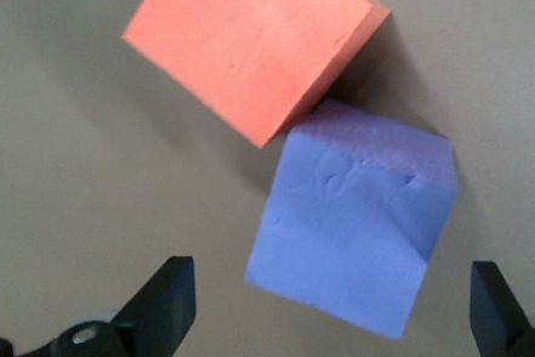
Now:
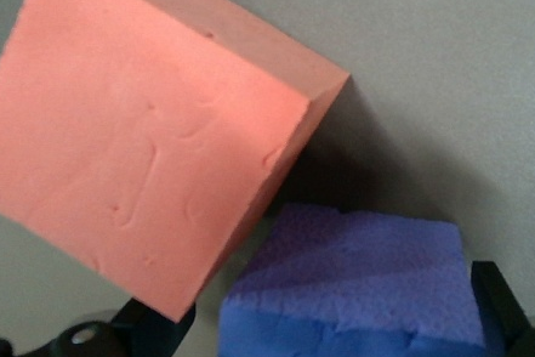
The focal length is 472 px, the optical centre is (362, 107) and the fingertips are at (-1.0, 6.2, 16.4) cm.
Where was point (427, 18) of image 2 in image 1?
out of view
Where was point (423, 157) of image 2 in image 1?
[435, 84]
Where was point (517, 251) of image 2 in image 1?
[490, 184]
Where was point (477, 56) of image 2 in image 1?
[487, 8]
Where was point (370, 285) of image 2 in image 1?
[386, 149]
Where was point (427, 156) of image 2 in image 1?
[438, 84]
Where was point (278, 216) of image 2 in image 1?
[325, 108]
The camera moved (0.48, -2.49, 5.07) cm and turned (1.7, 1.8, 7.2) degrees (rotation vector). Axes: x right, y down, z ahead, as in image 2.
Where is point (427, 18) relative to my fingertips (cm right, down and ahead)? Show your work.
Match in image 1: out of view, so can't triangulate
Estimated depth ≈ 14.5 cm
Right of the camera = (x - centre x) · depth / focal length = (427 - 362) · 14.5 / 472 = 2.0 cm
Down from the camera = (y - centre y) · depth / focal length = (18 - 107) · 14.5 / 472 = -2.7 cm
Offset = (right, down, depth) - fingertips = (2.0, -2.7, 14.5) - (-1.0, 6.2, 16.4) = (3.0, -8.9, -1.9) cm
Is that point where the fingertips would close? no
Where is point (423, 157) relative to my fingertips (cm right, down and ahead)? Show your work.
Match in image 1: (435, 84)
Lens distortion: small
With the camera's turn undone = (435, 84) rotated by (-1.7, -1.8, -7.2) degrees = (417, 90)
Parallax in y = 90 - 157 = -67 px
Pixels from centre = 90 - 107 = -17 px
Depth = (focal length · move down - pixels from centre · move ahead) / parallax = (472 · (-2.49) - (-17) · 5.07) / (-67) = (-1175.28 - (-86.19)) / (-67) = -1089.09 / (-67) = 16.3 cm
Right of the camera = (x - centre x) · depth / focal length = (423 - 362) · 16.3 / 472 = 2.1 cm
Down from the camera = (y - centre y) · depth / focal length = (157 - 107) · 16.3 / 472 = 1.7 cm
Offset = (right, down, depth) - fingertips = (2.1, 1.7, 16.3) - (-1.0, 6.2, 16.4) = (3.1, -4.5, -0.1) cm
Is that point where the fingertips would close? no
